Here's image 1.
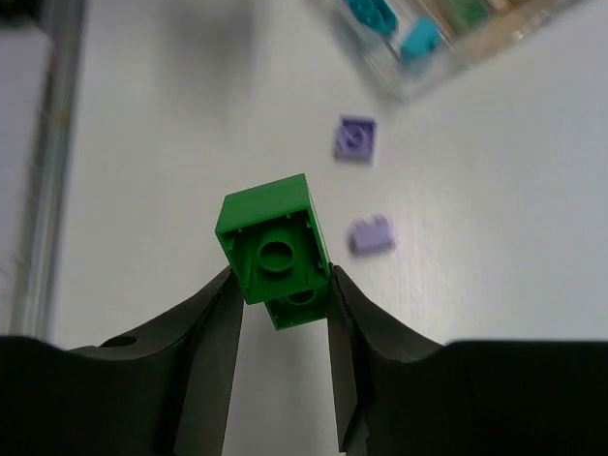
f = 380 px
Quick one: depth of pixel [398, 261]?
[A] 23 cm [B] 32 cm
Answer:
B
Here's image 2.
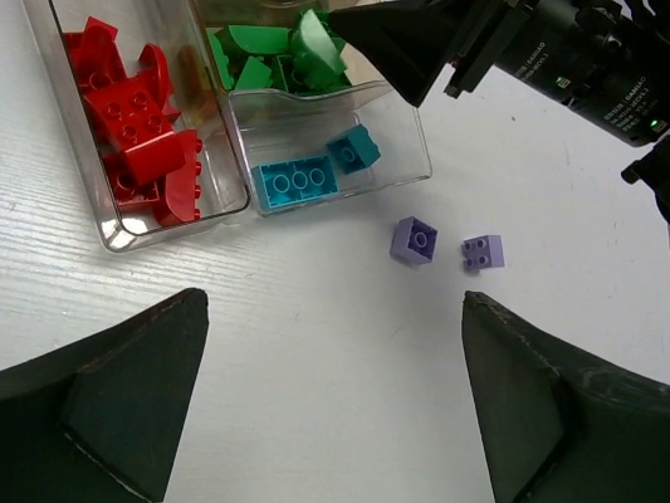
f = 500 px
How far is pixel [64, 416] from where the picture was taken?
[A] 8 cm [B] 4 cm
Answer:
A
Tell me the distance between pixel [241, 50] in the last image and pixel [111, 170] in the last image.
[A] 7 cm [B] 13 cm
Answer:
B
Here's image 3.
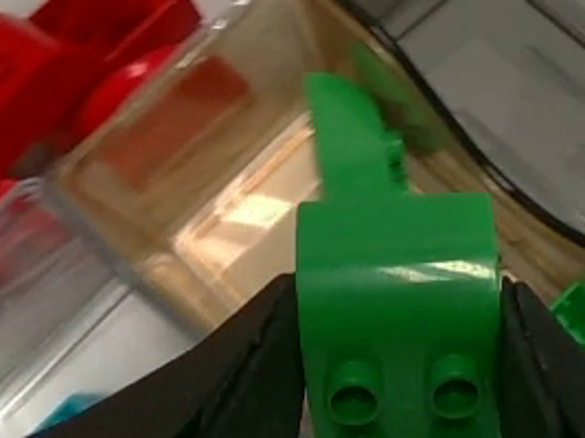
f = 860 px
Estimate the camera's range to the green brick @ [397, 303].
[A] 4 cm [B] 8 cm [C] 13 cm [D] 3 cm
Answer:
C
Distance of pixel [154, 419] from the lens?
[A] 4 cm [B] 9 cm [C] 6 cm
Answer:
B
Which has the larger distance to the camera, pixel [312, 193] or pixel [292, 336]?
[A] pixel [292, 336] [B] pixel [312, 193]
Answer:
B
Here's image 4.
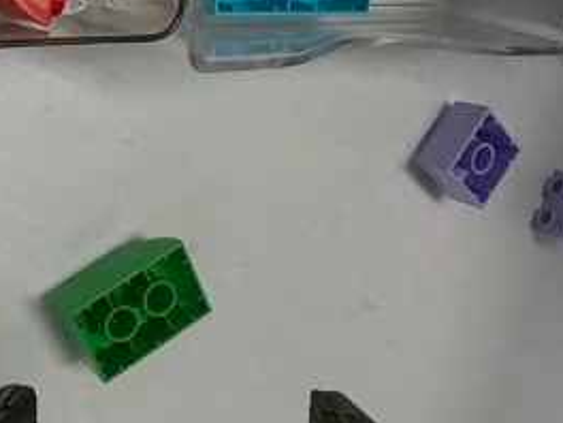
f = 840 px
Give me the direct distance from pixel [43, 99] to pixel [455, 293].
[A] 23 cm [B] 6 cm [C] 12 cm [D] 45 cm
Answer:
A
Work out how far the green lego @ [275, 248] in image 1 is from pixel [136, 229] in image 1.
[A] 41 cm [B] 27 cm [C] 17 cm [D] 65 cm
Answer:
B
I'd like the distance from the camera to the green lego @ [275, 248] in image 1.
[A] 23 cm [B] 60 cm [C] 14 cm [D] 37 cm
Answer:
C
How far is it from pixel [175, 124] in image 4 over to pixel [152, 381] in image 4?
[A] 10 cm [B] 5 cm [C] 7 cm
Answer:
A
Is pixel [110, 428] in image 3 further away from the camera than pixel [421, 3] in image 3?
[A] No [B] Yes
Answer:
A
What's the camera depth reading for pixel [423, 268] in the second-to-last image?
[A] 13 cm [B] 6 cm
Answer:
A
